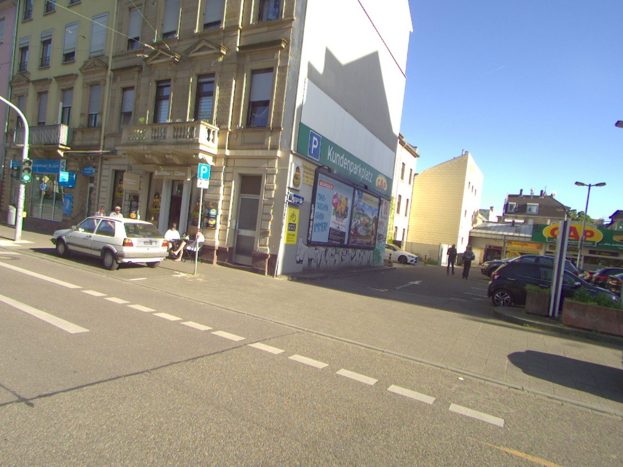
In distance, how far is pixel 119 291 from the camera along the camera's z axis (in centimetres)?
799

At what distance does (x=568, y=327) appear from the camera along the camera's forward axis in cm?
934

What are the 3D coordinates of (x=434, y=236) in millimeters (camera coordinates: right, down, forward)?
(14221, 372, 45143)

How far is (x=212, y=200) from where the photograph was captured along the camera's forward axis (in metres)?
14.2

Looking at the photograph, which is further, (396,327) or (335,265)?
(335,265)

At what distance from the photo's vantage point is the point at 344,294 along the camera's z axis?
11189mm

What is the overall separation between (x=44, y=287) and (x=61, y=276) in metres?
1.55

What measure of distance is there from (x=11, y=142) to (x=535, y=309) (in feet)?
89.5

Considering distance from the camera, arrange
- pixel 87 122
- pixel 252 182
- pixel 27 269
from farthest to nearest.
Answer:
pixel 87 122, pixel 252 182, pixel 27 269

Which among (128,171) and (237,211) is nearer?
(237,211)

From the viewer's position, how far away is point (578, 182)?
25352mm

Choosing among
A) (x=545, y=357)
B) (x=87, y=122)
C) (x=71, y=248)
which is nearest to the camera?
(x=545, y=357)

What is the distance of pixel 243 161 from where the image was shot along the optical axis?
543 inches

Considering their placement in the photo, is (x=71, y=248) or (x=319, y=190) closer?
(x=71, y=248)

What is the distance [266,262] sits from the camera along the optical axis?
13104mm

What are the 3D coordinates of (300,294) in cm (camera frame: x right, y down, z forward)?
(-32, 159, 1033)

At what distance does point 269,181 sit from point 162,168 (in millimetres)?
5086

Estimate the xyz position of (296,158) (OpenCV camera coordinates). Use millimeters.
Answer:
(-548, -2467, 13291)

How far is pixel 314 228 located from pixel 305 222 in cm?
74

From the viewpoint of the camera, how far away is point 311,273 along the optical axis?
14.6 m

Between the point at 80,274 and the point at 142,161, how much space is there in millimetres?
7790

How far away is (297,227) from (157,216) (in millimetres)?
6503

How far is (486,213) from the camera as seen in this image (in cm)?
6789
